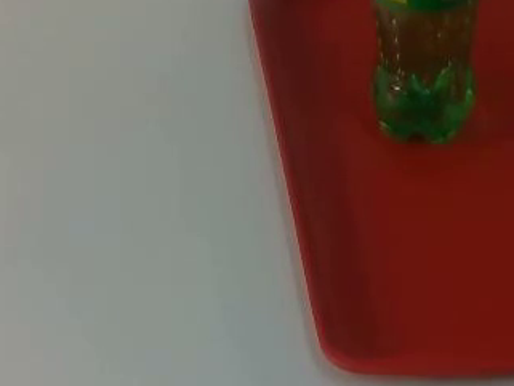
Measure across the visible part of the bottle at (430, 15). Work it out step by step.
Real size: about 5.2 cm
Endpoints: (375, 15), (474, 15)
Size in the image = 474 - 375 = 99 px
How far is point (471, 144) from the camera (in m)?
0.574
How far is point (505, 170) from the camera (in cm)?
55.9
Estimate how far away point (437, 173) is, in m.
0.559
